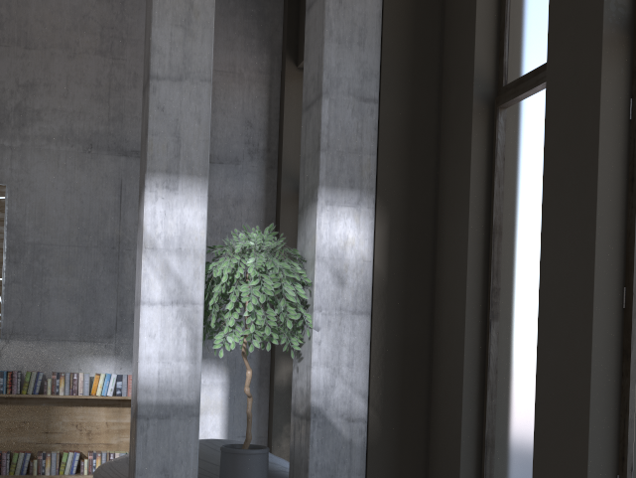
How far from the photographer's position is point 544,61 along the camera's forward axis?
530 cm

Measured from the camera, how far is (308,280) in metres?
5.88

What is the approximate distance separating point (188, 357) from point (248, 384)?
1.79ft

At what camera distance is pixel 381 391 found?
231 inches

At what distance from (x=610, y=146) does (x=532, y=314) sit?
1.21 meters

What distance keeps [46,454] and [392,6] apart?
519 cm

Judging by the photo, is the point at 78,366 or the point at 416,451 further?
the point at 78,366

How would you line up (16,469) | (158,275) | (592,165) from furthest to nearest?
1. (16,469)
2. (158,275)
3. (592,165)

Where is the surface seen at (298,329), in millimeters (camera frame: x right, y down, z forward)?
(-134, 611, 5850)

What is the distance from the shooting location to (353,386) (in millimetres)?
5817

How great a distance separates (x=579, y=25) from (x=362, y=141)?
1790 millimetres

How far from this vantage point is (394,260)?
5.99 metres

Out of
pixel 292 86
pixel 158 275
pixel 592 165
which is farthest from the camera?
pixel 292 86

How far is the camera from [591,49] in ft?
14.7

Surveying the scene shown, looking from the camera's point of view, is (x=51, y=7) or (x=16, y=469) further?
(x=51, y=7)

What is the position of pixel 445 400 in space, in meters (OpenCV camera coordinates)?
(0.84, 1.07, 5.72)

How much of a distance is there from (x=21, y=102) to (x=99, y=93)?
77 centimetres

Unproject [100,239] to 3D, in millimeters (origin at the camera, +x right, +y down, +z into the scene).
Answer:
(-2201, 12, 8775)

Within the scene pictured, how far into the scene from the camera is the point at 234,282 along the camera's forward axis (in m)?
5.79

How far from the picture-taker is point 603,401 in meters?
4.21

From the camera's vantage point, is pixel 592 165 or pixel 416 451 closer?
pixel 592 165

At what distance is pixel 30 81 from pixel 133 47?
1.10m

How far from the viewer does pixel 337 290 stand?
5855mm
